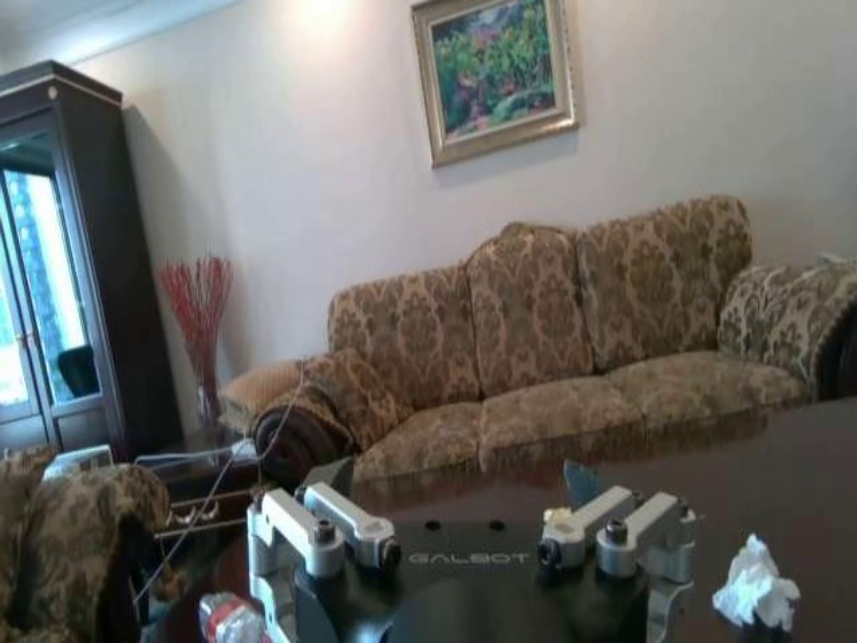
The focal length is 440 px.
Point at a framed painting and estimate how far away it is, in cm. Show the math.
Location: (496, 56)
Opposite edges: (422, 85), (570, 64)
Span in pixels = √((570 − 422)² + (85 − 64)²) = 149 px
Actual span ≈ 79.2 cm
Depth = focal length × actual span ÷ span in pixels = 440 × 79.2 ÷ 149 = 233.9 cm
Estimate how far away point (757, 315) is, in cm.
166.8
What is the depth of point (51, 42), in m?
2.713
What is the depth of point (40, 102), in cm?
223.0
